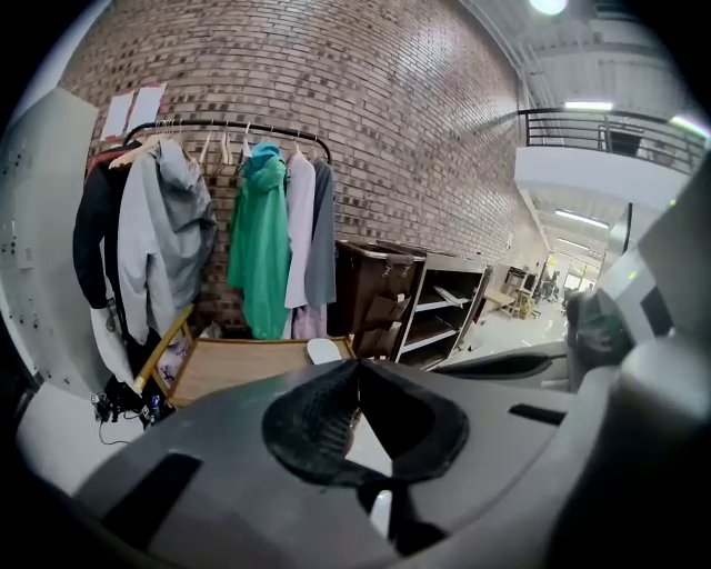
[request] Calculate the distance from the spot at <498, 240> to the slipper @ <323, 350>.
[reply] 307.1 centimeters
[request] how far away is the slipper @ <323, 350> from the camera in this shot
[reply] 62.1 centimeters
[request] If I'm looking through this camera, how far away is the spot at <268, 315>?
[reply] 60.0 centimeters
